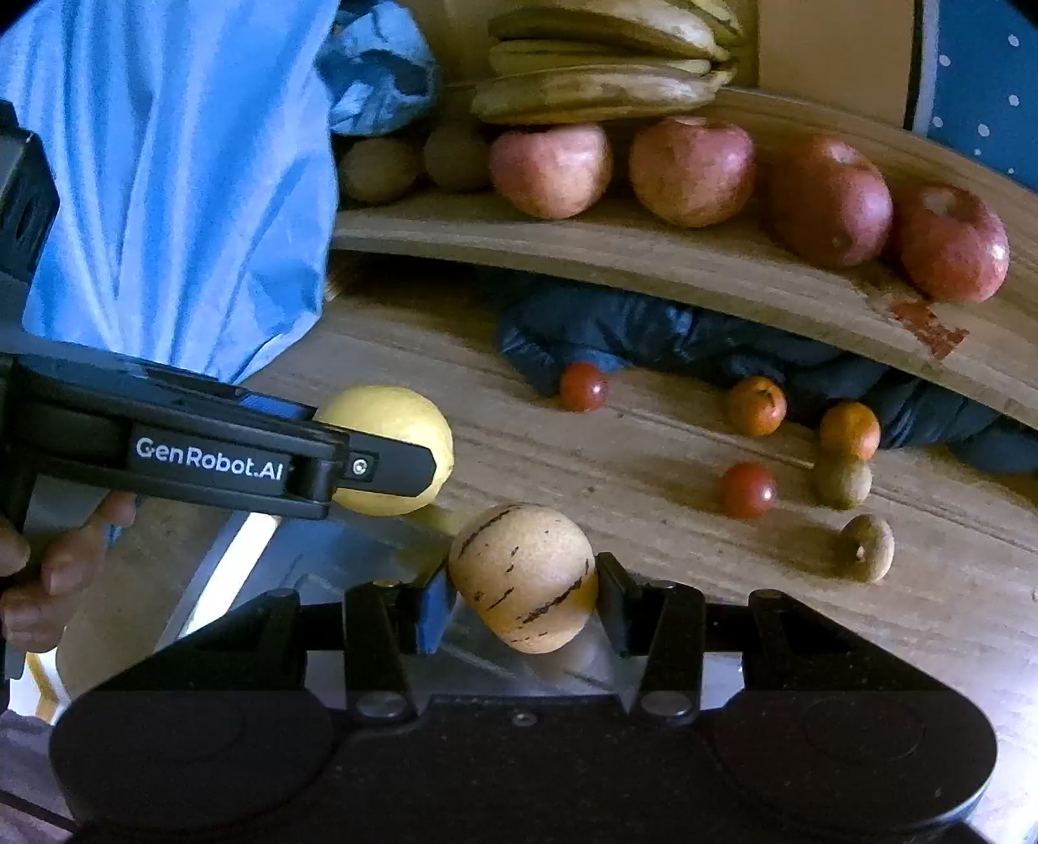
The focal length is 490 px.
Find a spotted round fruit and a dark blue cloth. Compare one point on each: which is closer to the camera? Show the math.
Spotted round fruit: pixel (520, 563), depth ≈ 11.6 cm
Dark blue cloth: pixel (553, 323), depth ≈ 24.8 cm
Compare the depths: 11.6 < 24.8
Closer to the camera: spotted round fruit
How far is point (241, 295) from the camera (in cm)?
27.2
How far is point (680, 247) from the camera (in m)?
0.212
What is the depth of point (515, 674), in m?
0.173
